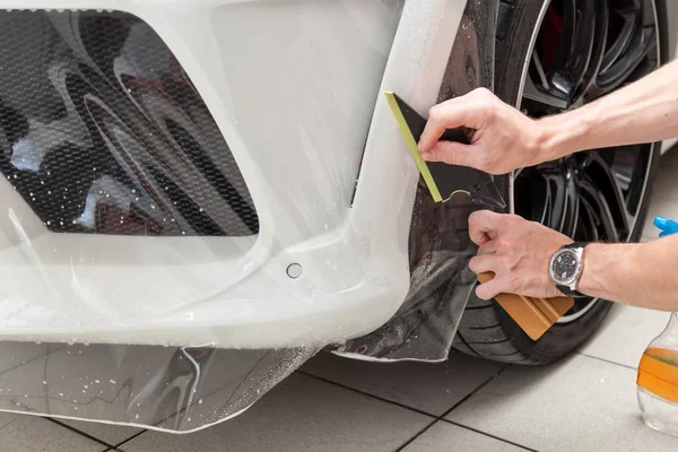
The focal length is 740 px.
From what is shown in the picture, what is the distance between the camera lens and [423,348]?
3.61ft

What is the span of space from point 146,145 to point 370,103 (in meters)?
0.27

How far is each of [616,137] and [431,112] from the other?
313mm

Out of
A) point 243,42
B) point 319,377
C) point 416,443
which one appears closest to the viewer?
point 243,42

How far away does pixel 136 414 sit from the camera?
94 cm

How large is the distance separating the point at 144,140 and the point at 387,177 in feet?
0.95

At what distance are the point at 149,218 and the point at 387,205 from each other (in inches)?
11.5

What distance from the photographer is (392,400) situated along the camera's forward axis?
54.1 inches

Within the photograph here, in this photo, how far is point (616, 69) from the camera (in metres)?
1.51

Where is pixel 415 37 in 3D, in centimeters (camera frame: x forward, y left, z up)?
(86, -9, 22)

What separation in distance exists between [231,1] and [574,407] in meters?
0.97

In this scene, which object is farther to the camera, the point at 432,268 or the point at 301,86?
the point at 432,268

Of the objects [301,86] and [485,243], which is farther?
[485,243]

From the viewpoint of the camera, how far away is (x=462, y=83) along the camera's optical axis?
0.94m

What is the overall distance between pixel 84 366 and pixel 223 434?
15.5 inches

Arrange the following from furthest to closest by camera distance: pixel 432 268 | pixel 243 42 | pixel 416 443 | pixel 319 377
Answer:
pixel 319 377 → pixel 416 443 → pixel 432 268 → pixel 243 42

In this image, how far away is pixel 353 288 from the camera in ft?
2.96

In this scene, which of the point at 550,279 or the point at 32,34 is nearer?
the point at 32,34

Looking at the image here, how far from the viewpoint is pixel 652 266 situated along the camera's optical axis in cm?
95

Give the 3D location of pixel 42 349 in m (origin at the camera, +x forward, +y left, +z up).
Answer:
(0.93, 0.37, -0.15)

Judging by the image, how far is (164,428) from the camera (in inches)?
36.8

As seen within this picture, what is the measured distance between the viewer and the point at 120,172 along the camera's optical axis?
90 cm

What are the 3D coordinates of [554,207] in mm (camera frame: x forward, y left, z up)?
(1388, -402, 35)
